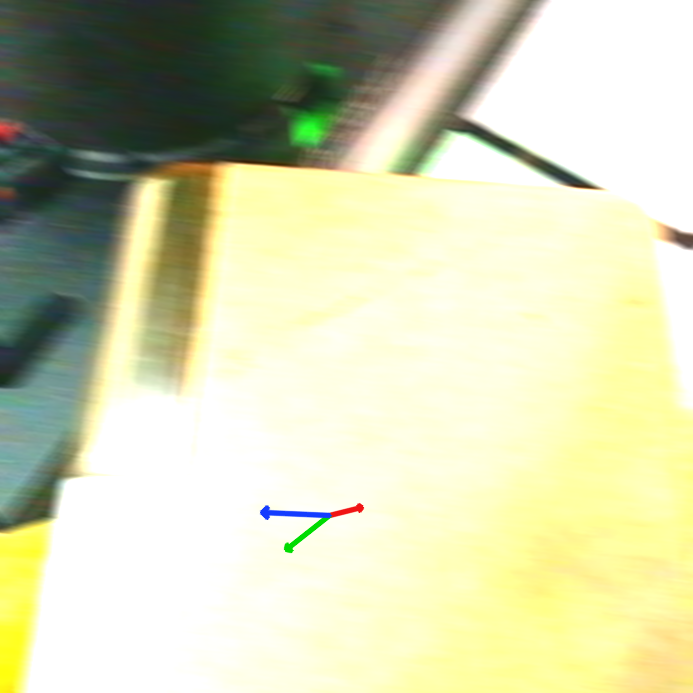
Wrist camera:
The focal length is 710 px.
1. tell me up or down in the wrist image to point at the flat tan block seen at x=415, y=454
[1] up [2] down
1
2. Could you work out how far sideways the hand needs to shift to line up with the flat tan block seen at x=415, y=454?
5 millimetres to the left
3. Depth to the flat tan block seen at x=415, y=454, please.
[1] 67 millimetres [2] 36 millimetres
1
